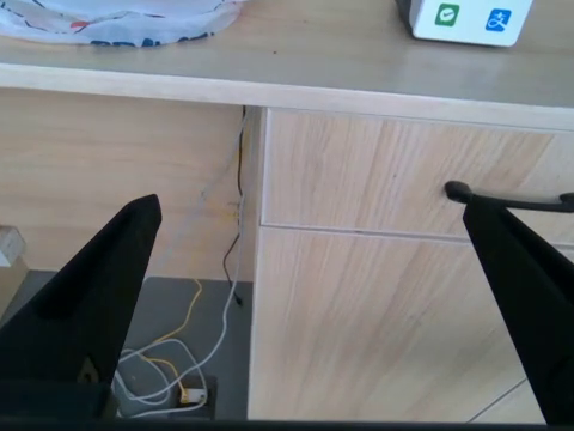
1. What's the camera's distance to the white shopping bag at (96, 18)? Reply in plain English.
29.8 centimeters, roughly.
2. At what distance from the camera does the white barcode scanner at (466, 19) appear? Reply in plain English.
35.1 centimeters, roughly.
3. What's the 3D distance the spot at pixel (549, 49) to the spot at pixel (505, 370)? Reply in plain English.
The distance is about 47.3 centimeters.
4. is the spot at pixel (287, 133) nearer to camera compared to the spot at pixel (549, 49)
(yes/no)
yes
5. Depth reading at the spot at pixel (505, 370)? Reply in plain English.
It's roughly 61.8 centimeters from the lens.
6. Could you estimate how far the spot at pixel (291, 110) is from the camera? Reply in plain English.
The depth is 30.2 centimeters.
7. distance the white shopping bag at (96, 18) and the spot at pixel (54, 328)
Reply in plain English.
Somewhere around 29.2 centimeters.
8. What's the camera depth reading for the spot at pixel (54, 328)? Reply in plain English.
I'd estimate 7.9 centimeters.
